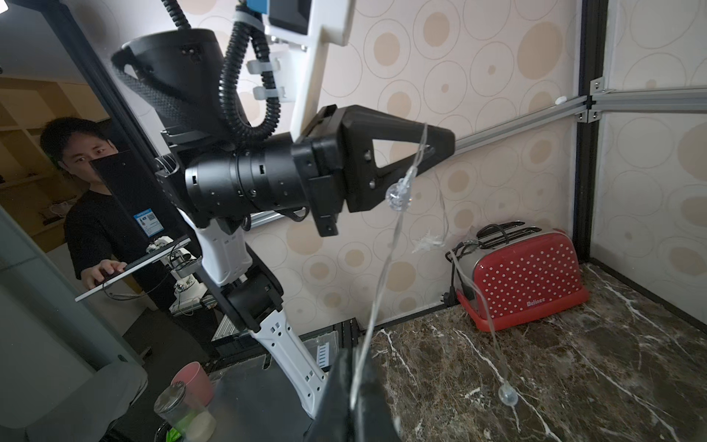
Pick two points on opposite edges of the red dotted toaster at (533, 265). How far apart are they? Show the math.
Actual size: about 23.7 cm
Edges: (475, 284), (574, 252)
Size in pixels = sqrt((574 - 475)^2 + (284 - 252)^2) = 104 px
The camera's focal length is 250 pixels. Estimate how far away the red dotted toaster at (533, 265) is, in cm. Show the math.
Depth = focal length * actual size / size in pixels = 250 * 23.7 / 104 = 57.0 cm
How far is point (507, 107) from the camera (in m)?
0.602
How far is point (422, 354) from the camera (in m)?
0.639
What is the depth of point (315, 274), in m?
0.741
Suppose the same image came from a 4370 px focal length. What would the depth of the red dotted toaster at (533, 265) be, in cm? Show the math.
Depth = focal length * actual size / size in pixels = 4370 * 23.7 / 104 = 995.9 cm
